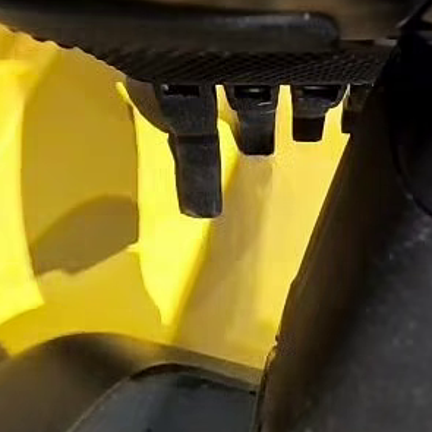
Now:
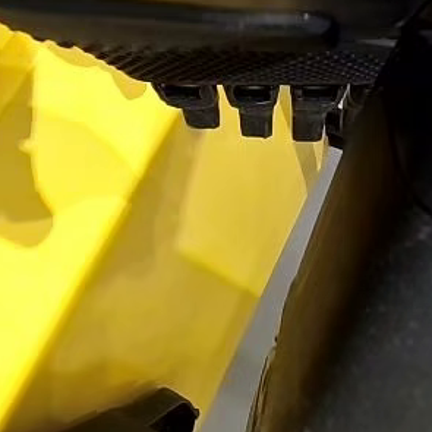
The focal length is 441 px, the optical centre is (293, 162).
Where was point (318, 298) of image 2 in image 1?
on the gripper
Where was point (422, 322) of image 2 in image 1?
on the gripper
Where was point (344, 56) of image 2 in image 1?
on the gripper
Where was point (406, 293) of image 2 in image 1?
on the gripper
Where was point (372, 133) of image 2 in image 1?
on the gripper
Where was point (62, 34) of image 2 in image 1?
on the gripper
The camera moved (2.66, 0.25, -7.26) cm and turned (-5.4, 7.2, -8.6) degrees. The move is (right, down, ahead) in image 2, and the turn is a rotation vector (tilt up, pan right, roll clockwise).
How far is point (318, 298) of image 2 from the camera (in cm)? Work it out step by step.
In image 1: it moves with the camera, so can't triangulate
Depth ≈ 7.3 cm
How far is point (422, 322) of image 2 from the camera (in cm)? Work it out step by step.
In image 1: it moves with the camera, so can't triangulate
Depth ≈ 6.5 cm
